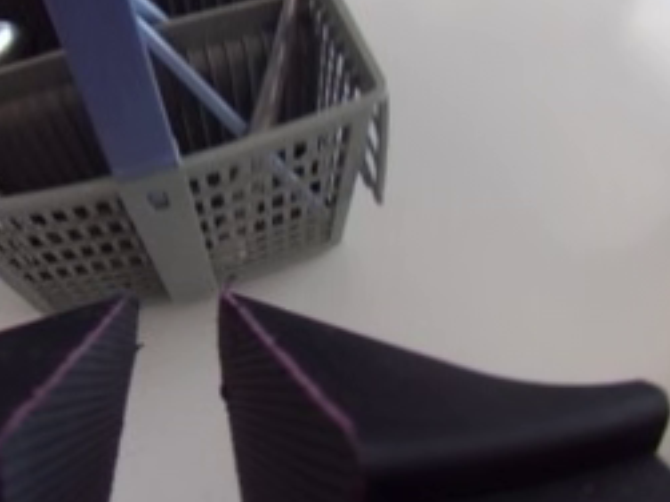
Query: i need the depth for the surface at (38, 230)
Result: 7.0 inches
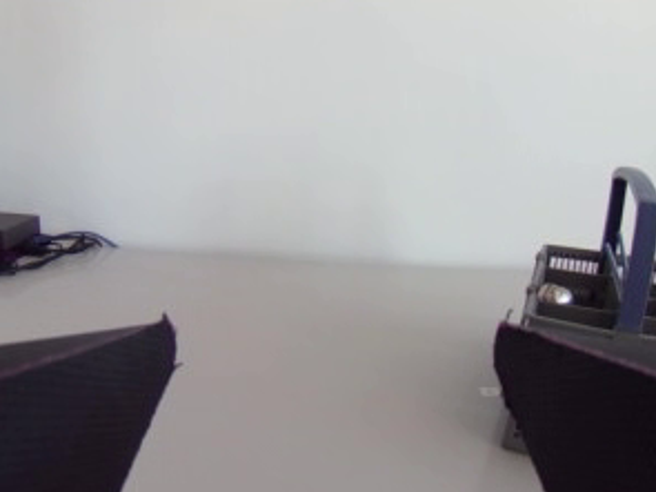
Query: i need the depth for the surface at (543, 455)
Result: 3.2 inches
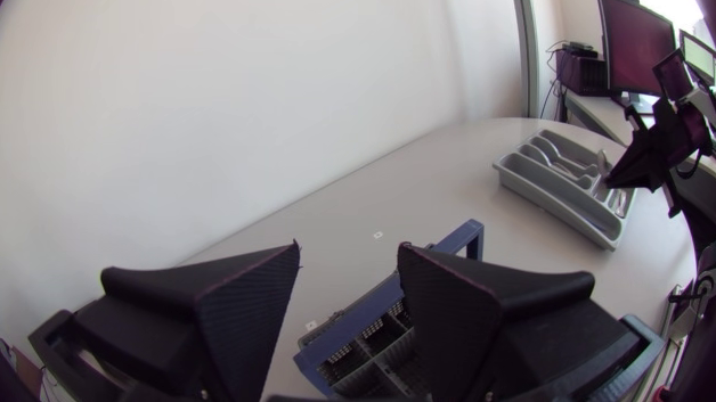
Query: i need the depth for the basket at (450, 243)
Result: 8.6 inches
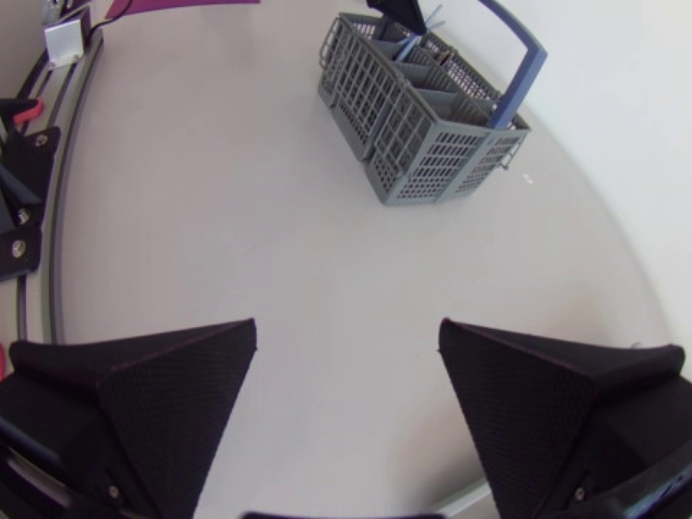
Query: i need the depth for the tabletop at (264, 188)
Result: 11.7 inches
